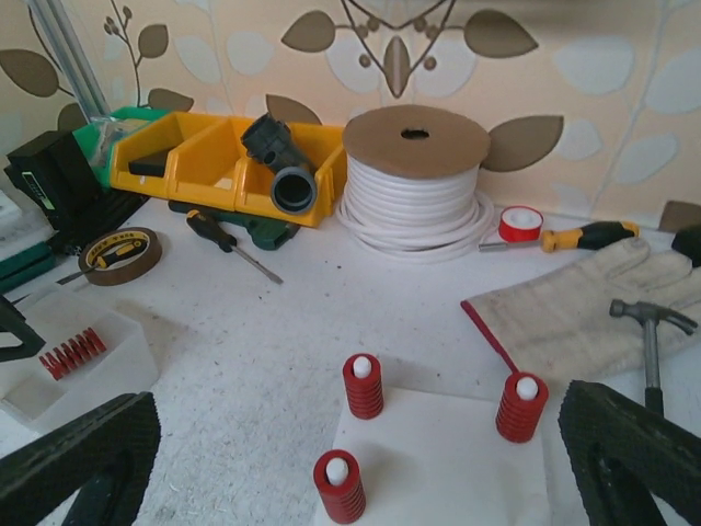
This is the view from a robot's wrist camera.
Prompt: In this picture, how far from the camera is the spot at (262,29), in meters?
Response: 0.591 m

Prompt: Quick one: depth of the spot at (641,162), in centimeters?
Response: 50.8 cm

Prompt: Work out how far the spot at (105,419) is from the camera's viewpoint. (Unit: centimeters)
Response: 7.8 cm

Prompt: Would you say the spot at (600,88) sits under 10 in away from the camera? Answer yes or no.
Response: No

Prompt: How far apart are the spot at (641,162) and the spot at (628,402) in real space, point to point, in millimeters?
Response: 547 mm

